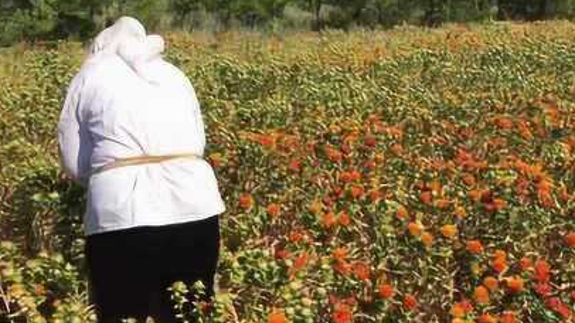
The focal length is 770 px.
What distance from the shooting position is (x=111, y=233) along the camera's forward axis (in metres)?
3.02

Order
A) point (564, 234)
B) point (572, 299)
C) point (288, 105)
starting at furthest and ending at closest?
point (288, 105) → point (564, 234) → point (572, 299)

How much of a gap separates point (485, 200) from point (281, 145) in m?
1.45

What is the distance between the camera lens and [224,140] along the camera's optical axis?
5202 millimetres

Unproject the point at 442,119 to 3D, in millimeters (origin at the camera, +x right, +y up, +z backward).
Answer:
(1138, 306, -5606)

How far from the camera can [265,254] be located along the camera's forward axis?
2821 mm

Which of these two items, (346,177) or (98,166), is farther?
(346,177)

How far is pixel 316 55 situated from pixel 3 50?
7235 mm

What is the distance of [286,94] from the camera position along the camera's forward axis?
277 inches

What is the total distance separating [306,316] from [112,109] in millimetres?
1168

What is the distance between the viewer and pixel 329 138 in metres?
4.96

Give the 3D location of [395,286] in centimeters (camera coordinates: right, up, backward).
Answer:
(43, -50, -307)

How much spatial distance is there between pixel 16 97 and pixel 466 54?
6.79 metres

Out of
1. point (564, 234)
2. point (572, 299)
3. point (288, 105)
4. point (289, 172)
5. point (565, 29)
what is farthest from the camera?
point (565, 29)

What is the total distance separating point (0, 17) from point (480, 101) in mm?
15408

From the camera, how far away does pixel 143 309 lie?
311 cm

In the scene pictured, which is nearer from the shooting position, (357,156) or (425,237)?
(425,237)

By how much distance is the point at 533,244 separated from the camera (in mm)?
3383

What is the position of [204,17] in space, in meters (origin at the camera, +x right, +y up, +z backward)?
(-2.50, 4.34, -23.32)

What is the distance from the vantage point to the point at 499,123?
15.8 feet

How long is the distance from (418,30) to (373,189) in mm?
14012

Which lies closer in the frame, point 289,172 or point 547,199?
point 547,199

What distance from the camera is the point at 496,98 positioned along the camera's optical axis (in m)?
6.16
